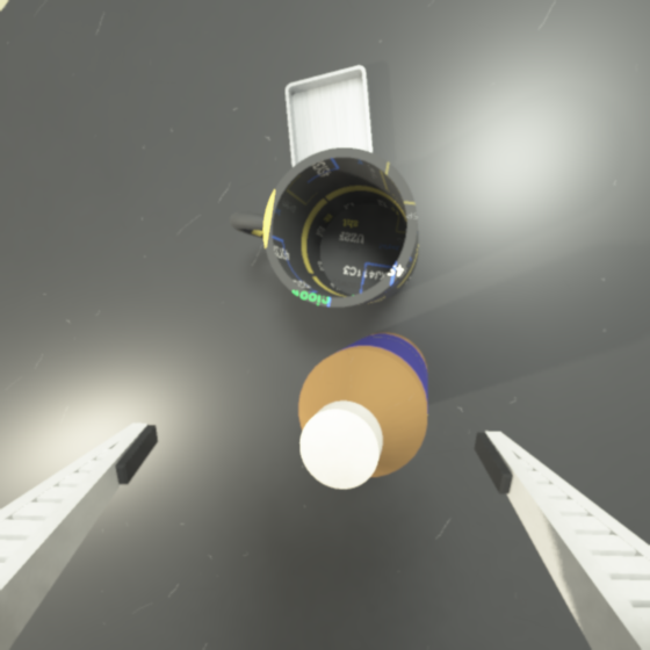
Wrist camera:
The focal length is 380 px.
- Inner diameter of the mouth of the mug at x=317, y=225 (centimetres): 7
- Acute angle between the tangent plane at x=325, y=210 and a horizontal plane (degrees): 89
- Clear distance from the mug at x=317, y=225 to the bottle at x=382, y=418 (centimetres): 2
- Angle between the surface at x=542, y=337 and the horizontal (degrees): 0
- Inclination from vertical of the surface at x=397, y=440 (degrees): 32
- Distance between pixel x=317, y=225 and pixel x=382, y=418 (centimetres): 16
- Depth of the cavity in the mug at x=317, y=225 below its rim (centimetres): 9
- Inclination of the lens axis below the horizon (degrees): 74
